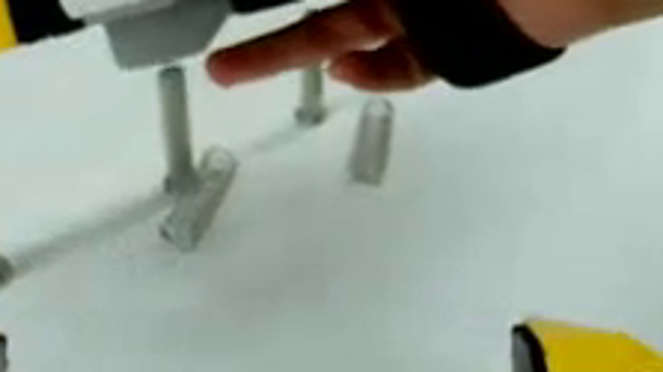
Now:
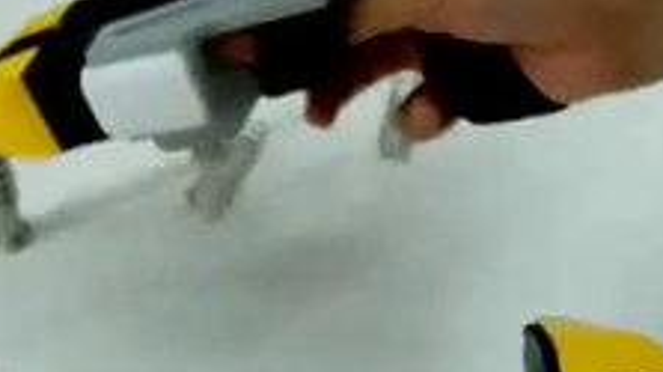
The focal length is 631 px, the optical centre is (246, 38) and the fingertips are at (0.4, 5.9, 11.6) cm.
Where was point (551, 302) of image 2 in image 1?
[538, 305]
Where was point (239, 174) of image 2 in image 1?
[214, 203]
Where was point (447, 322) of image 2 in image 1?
[432, 333]
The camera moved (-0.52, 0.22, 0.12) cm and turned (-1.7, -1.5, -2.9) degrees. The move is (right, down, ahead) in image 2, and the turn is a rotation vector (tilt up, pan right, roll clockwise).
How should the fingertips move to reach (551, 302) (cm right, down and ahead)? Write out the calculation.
Match in image 1: (538, 305)
Lens distortion: too large to triangulate
Depth by eye ≈ 19.3 cm
Right of the camera ≈ 10.9 cm
Down from the camera ≈ 9.5 cm
Offset = (right, down, depth) - fingertips = (10.9, 9.5, 19.3) - (0.4, 5.9, 11.6) = (10.5, 3.6, 7.7) cm
Would the fingertips close on that exact spot? no
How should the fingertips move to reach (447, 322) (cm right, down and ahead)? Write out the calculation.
Match in image 1: (432, 333)
Lens distortion: too large to triangulate
Depth by eye ≈ 19.0 cm
Right of the camera ≈ 6.8 cm
Down from the camera ≈ 9.6 cm
Offset = (right, down, depth) - fingertips = (6.8, 9.6, 19.0) - (0.4, 5.9, 11.6) = (6.4, 3.7, 7.4) cm
Would the fingertips close on that exact spot? no
